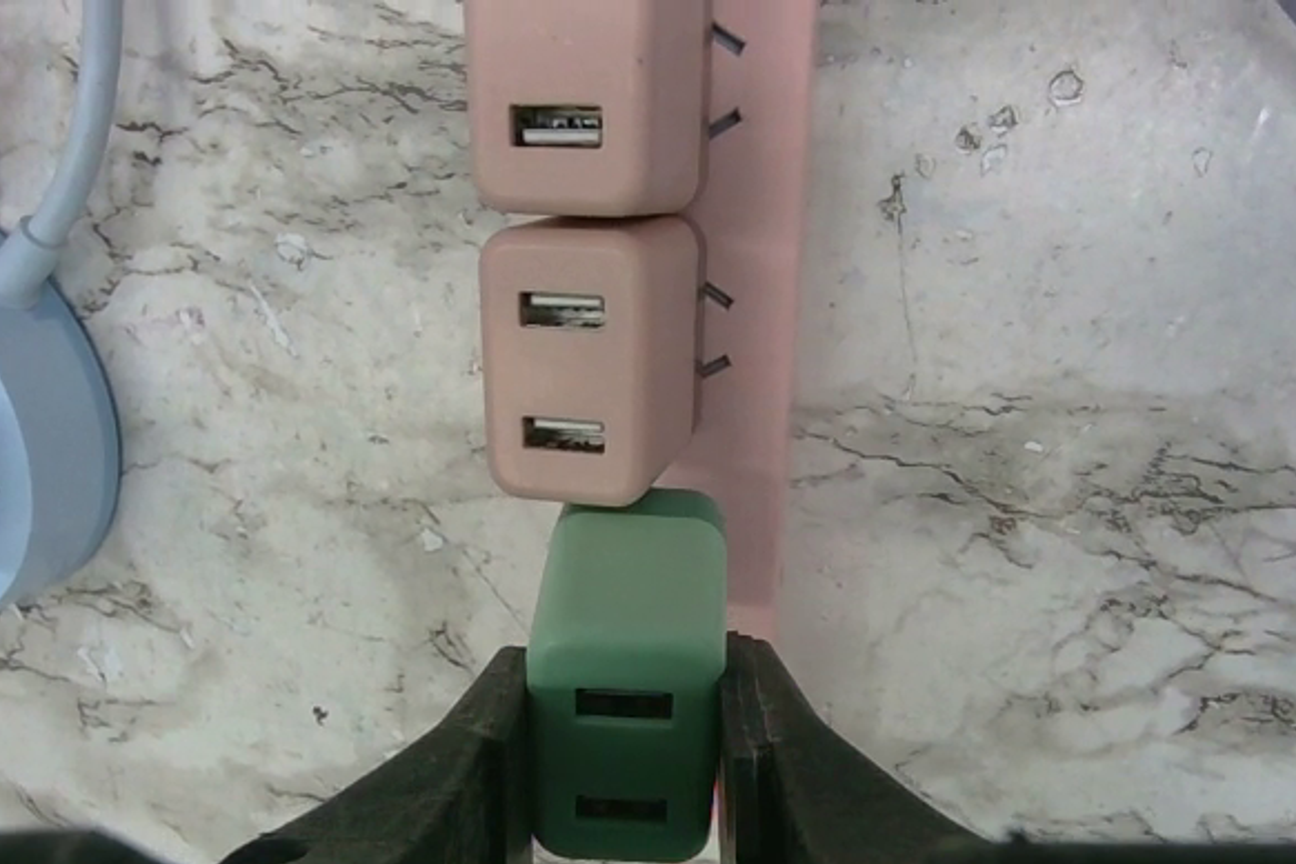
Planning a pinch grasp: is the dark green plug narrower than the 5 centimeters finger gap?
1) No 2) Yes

2)

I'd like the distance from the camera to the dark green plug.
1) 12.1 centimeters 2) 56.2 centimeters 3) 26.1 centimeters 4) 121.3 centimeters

1)

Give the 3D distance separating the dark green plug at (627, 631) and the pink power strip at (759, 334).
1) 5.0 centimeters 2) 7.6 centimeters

2)

